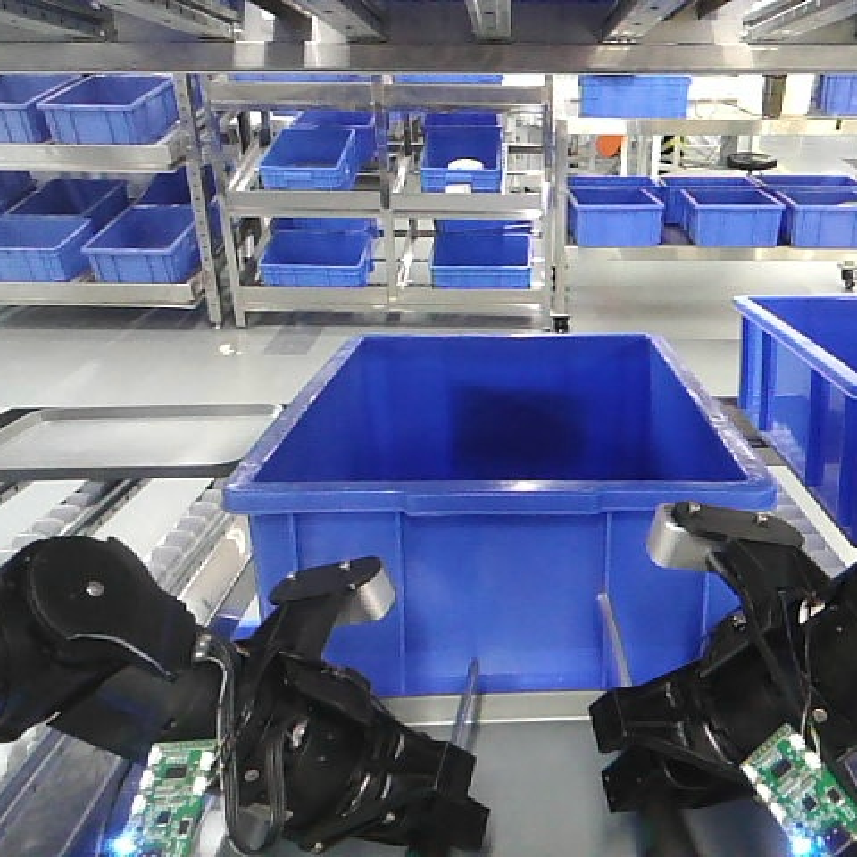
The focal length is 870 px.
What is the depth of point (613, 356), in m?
1.001
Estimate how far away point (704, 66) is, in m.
1.055
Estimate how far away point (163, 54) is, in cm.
103.4
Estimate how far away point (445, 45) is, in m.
1.050
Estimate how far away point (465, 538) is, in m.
0.579
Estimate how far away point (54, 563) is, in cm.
31.6
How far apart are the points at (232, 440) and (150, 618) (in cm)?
86.7
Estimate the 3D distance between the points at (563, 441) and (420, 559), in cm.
46.1
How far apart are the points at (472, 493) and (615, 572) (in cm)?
11.5
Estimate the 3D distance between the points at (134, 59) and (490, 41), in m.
0.416
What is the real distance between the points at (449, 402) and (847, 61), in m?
0.633
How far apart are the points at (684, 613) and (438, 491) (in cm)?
19.0
